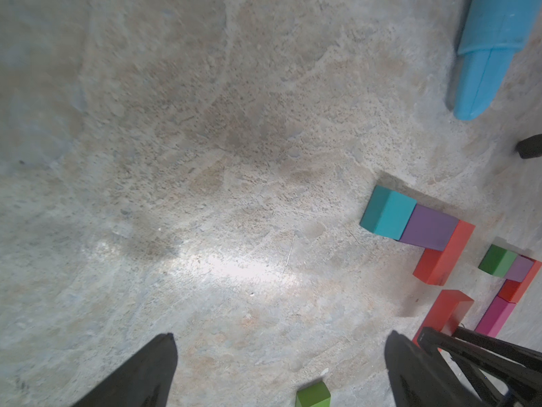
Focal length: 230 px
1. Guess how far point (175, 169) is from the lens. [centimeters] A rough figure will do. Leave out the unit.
11
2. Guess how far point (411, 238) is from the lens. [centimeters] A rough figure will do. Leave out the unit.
16
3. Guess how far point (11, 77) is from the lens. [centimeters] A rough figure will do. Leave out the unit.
9
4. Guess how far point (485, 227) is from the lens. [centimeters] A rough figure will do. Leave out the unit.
22
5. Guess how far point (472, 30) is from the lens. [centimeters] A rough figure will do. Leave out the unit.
13
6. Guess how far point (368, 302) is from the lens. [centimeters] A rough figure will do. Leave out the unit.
19
